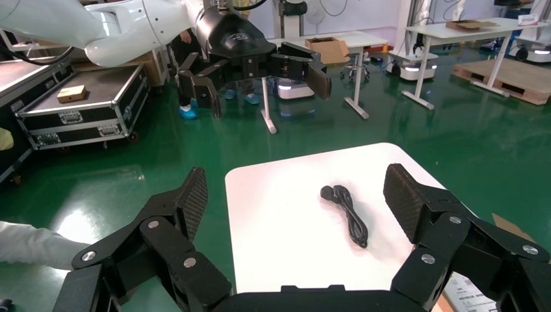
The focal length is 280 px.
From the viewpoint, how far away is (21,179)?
7.057ft

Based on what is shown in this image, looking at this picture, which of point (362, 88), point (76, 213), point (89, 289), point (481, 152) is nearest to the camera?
point (89, 289)

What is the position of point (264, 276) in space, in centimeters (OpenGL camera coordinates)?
(-2.6, -23.3, -56.1)

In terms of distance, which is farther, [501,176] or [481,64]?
[481,64]

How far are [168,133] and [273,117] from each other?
102.8cm

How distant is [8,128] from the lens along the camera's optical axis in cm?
199.3

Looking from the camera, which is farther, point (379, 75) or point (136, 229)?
point (379, 75)

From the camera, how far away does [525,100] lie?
9.687 feet

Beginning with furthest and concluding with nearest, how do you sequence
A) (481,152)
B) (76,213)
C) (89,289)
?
(481,152)
(76,213)
(89,289)

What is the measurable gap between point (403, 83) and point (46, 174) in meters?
3.793

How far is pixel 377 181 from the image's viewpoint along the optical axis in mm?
789

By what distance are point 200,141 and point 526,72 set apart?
375.5 centimetres

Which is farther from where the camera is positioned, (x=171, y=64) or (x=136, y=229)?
(x=171, y=64)

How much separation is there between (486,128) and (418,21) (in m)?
1.518

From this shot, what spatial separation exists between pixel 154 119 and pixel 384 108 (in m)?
2.418

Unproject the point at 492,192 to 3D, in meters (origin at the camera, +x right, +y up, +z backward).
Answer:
(1.403, -0.215, -1.827)

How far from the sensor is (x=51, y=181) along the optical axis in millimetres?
2123

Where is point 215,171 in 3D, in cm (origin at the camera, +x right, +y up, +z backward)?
(-47.2, -9.3, -216.4)

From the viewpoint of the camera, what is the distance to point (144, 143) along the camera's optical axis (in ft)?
8.382

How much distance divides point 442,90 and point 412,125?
3.516 feet

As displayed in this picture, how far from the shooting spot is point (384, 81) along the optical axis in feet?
11.760

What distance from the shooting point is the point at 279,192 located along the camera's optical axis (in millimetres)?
773

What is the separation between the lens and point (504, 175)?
1.956 m
